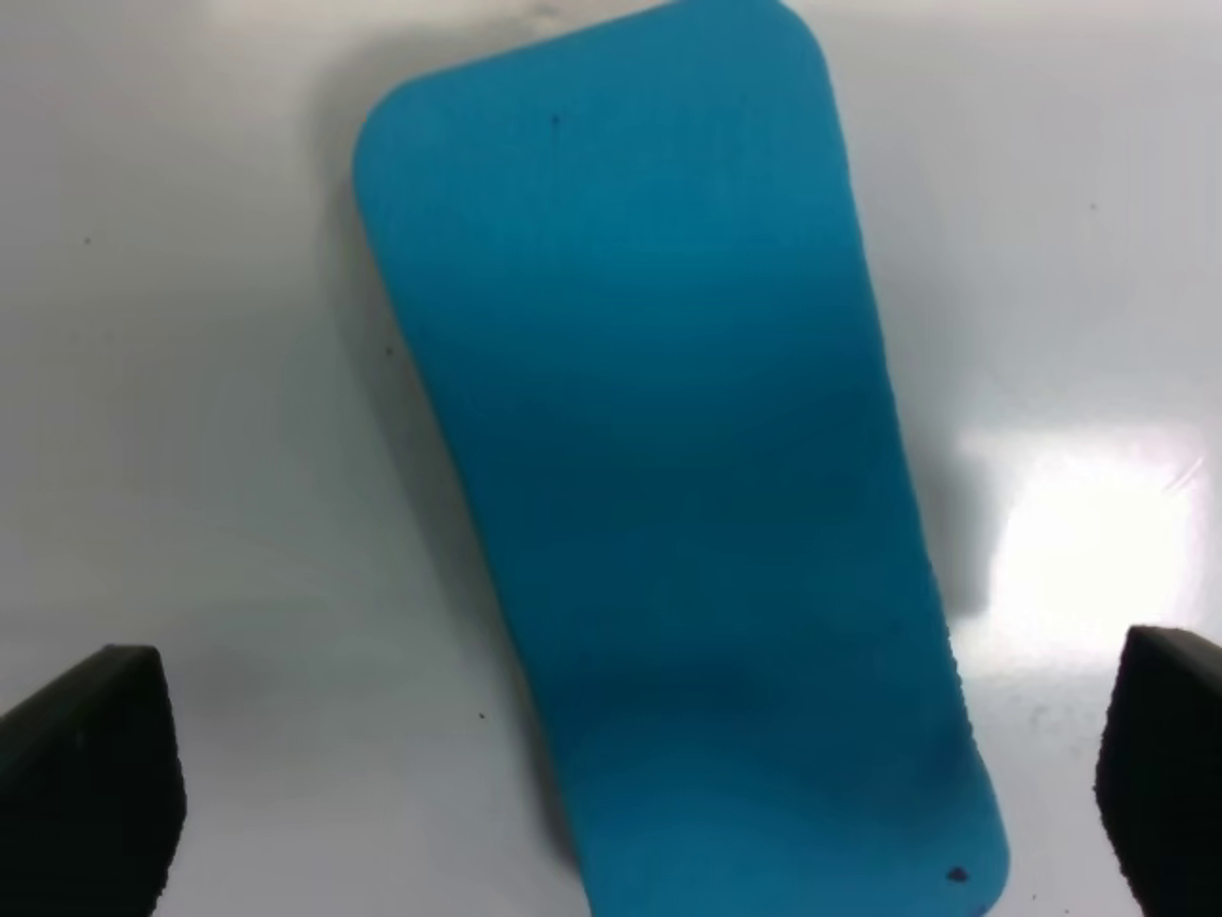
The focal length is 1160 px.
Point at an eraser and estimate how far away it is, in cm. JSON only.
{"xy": [669, 480], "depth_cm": 14.3}
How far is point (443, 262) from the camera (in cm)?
13.8
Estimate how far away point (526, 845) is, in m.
0.17
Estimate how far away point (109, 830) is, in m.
0.10
